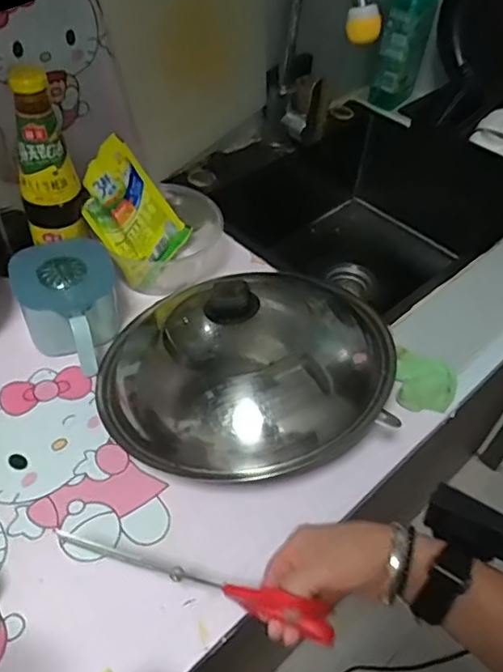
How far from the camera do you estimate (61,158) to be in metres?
0.642

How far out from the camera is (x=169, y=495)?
1.905 ft

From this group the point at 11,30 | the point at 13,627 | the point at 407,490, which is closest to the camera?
the point at 13,627

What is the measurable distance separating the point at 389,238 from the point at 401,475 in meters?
0.803

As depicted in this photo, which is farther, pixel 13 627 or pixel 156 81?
pixel 156 81

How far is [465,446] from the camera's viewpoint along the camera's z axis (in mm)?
1559

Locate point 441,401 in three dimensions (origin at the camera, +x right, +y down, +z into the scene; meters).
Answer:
(0.214, 0.075, 0.675)

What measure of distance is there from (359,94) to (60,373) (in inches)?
31.84

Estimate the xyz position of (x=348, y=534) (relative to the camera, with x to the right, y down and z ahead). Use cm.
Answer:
(7.4, 15.1, 45.1)

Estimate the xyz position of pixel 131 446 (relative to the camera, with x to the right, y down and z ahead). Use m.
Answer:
(-0.118, 0.108, 0.576)

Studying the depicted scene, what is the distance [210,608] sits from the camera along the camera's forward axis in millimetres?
513

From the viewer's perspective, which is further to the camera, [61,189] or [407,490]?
[407,490]

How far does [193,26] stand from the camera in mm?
832

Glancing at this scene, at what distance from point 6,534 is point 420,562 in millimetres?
369

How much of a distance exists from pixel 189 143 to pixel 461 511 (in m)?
0.682

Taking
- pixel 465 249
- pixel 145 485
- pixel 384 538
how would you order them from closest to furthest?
pixel 384 538 → pixel 145 485 → pixel 465 249

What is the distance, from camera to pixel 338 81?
1.164 meters

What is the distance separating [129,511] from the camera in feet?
1.866

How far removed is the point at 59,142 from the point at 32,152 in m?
0.030

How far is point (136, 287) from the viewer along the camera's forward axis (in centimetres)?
76.9

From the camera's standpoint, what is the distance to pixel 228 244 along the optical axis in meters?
0.861

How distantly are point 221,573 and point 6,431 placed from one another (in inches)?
10.66

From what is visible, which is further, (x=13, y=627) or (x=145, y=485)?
(x=145, y=485)
